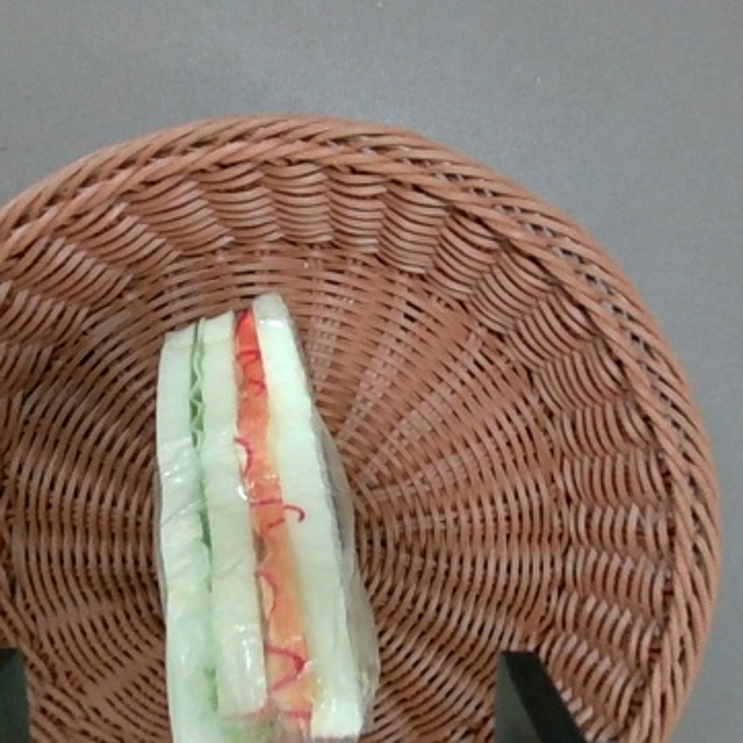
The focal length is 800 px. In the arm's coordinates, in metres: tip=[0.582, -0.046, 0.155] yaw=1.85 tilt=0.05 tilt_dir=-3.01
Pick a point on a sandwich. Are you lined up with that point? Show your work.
Sandwich: at (250, 558)
Spot straight below the gripper: (277, 591)
Offset right in the picture ≈ -0.007 m
Offset up in the picture ≈ 0.007 m
Picture right, in the arm's axes = (cos(yaw), sin(yaw)) = (cos(1.85), sin(1.85)) = (-0.276, 0.961)
Picture up, in the arm's axes = (-sin(yaw), cos(yaw)) = (-0.961, -0.276)
Move = offset right × picture right + offset up × picture up = -0.007 × (-0.276, 0.961) + 0.007 × (-0.961, -0.276) = (-0.005, -0.009) m
Goal = tip + move = (0.582, -0.046) + (-0.005, -0.009) = (0.577, -0.055) m
Length of the move = √((-0.005)² + (-0.009)²) = 0.010 m
Lined up (within 0.02 m)? 0.010 < 0.02, so yes
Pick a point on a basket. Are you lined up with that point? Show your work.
Basket: at (527, 521)
Spot straight below the gripper: (277, 591)
Offset right in the picture ≈ 0.090 m
Offset up in the picture ≈ -0.009 m (measured parallel to the ground, though from here the point appears above the landing spot)
Picture right, in the arm's axes = (cos(yaw), sin(yaw)) = (cos(1.85), sin(1.85)) = (-0.276, 0.961)
Picture up, in the arm's axes = (-sin(yaw), cos(yaw)) = (-0.961, -0.276)
Move = offset right × picture right + offset up × picture up = 0.090 × (-0.276, 0.961) + (-0.009) × (-0.961, -0.276) = (-0.016, 0.089) m
Goal = tip + move = (0.582, -0.046) + (-0.016, 0.089) = (0.566, 0.043) m
Length of the move = √((-0.016)² + 0.089²) = 0.090 m
Lined up (within 0.02 m)? 0.090 ≥ 0.02, so no
